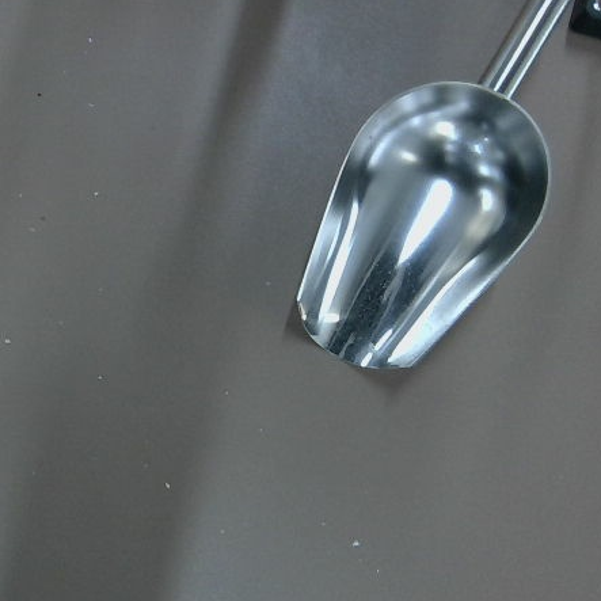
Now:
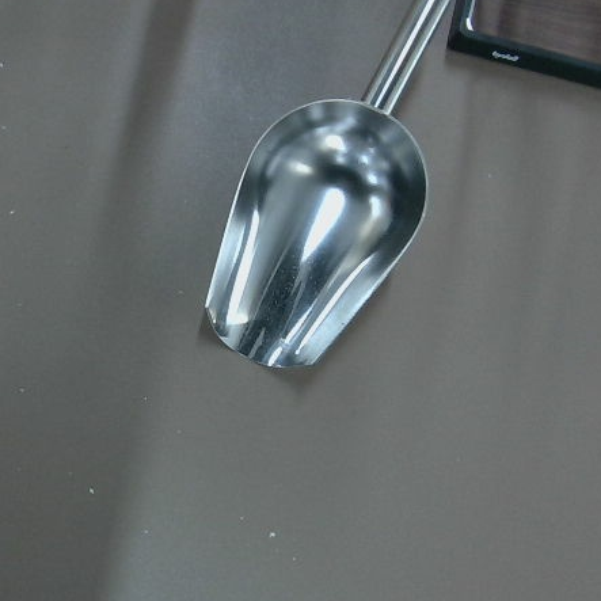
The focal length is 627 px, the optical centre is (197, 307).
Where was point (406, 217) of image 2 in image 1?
[521, 214]
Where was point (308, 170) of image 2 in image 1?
[414, 158]
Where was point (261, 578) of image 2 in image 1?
[341, 589]
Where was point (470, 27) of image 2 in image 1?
[596, 6]
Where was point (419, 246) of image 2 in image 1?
[529, 244]
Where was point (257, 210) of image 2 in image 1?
[356, 200]
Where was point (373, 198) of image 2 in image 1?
[484, 191]
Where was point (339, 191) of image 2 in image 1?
[447, 183]
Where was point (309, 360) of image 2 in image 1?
[406, 362]
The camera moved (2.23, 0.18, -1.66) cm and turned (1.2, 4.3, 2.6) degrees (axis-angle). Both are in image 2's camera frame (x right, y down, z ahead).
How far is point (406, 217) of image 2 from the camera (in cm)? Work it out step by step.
Same point in image 1: (521, 214)
Lens distortion: small
With the camera's turn undone = (521, 214) rotated by (-1.2, -4.3, -2.6) degrees = (459, 217)
Disparity in x = 459 - 406 = 53 px
Pixels from centre = 459 - 197 = 262 px
Depth = (focal length * move right - pixels from centre * move ahead) / disparity = (627 * 2.23 - 262 * (-1.66)) / 53 = (1398.21 - (-434.92)) / 53 = 1833.13 / 53 = 34.6 cm
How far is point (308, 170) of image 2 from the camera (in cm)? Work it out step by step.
Same point in image 1: (414, 158)
Lens distortion: small
With the camera's turn undone = (414, 158) rotated by (-1.2, -4.3, -2.6) degrees = (355, 167)
Disparity in x = 355 - 308 = 47 px
Pixels from centre = 355 - 197 = 158 px
Depth = (focal length * move right - pixels from centre * move ahead) / disparity = (627 * 2.23 - 158 * (-1.66)) / 47 = (1398.21 - (-262.28)) / 47 = 1660.49 / 47 = 35.3 cm
